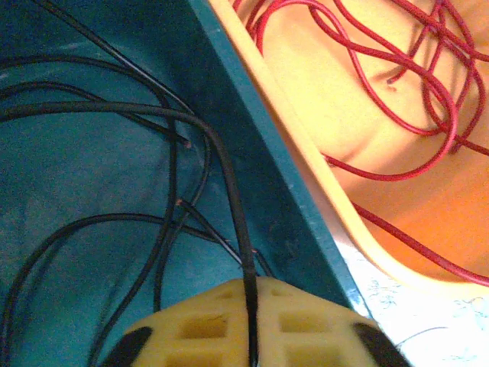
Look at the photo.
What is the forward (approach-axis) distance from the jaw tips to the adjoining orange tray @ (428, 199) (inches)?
3
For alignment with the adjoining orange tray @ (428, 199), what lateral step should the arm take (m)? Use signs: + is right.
+0.10
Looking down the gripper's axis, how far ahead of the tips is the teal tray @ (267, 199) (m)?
0.03
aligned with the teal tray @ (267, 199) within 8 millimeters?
no
